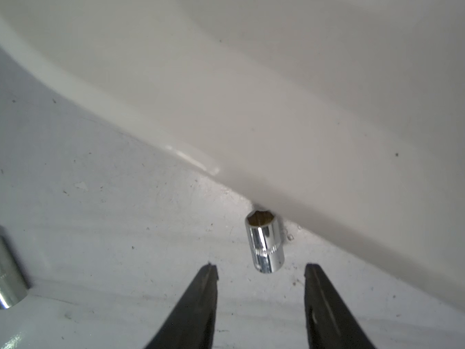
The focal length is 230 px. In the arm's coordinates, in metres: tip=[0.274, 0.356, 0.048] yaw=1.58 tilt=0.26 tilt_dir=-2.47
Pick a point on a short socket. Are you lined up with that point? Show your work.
Short socket: at (261, 222)
Where the gripper would land: (271, 236)
Error right in the picture ≈ -0.005 m
Error up in the picture ≈ 0.008 m
Picture right, in the arm's axes = (cos(yaw), sin(yaw)) = (cos(1.58), sin(1.58)) = (-0.009, 1.000)
Picture up, in the arm's axes = (-sin(yaw), cos(yaw)) = (-1.000, -0.009)
Move = error right × picture right + error up × picture up = -0.005 × (-0.009, 1.000) + 0.008 × (-1.000, -0.009) = (-0.008, -0.005) m
New position = tip + move = (0.274, 0.356) + (-0.008, -0.005) = (0.266, 0.351) m
Length of the move = √((-0.008)² + (-0.005)²) = 0.009 m
Lined up (within 0.02 m)? 0.009 < 0.02, so yes
